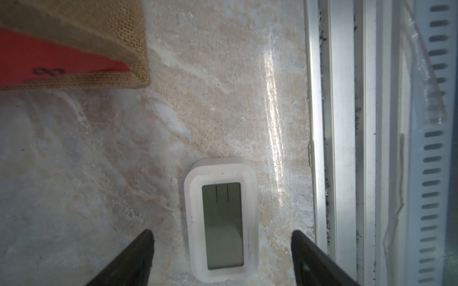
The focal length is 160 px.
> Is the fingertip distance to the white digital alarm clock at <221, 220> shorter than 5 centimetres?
yes
